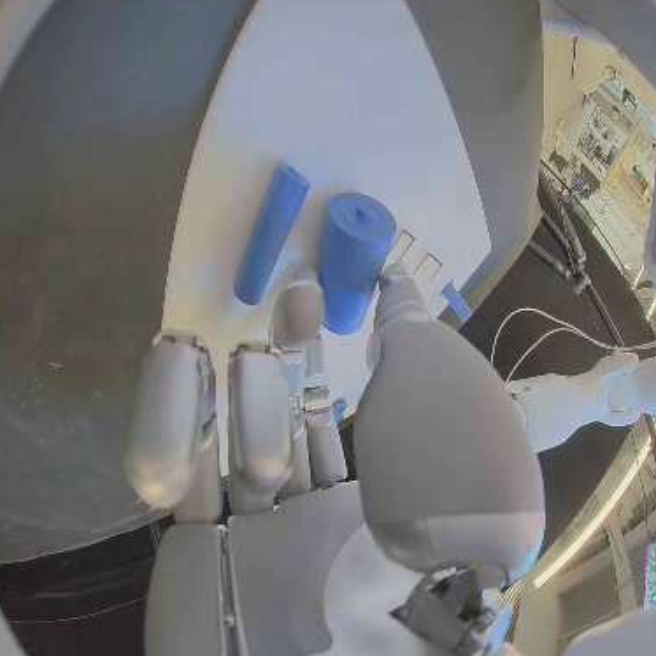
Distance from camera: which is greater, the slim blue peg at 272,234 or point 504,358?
point 504,358

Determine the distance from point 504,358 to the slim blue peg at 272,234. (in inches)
around 29.9 inches

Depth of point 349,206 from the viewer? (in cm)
around 10.6 centimetres

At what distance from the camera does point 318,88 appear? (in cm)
around 7.3 centimetres

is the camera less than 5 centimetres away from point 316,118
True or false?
false

